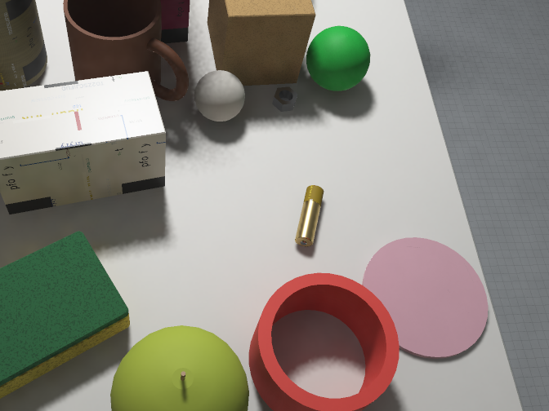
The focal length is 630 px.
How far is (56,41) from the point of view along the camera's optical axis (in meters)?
0.559

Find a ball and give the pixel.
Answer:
[219,95]

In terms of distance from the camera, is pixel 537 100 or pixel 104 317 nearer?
pixel 104 317

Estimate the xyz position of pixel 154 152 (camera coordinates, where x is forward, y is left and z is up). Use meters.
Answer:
(0.454, 0.087, 0.039)

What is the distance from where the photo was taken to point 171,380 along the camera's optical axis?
13.70 inches

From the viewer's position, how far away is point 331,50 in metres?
0.536

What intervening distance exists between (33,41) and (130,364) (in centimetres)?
28.3

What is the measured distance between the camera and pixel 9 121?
42.2cm

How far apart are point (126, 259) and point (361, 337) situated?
182mm

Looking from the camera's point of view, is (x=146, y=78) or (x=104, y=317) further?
(x=146, y=78)

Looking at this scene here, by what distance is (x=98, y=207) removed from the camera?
48.1 centimetres

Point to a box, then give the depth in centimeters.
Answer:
(261, 38), 51.8 centimeters

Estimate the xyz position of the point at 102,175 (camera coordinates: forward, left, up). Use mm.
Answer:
(459, 127, 22)

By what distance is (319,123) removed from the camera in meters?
0.559

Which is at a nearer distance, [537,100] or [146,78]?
[146,78]

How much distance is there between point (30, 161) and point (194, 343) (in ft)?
0.559

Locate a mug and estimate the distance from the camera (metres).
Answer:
(121, 50), 0.467 metres

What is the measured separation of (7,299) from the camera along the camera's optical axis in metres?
0.404

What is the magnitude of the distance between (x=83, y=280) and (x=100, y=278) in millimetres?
11

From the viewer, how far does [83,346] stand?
0.414 metres
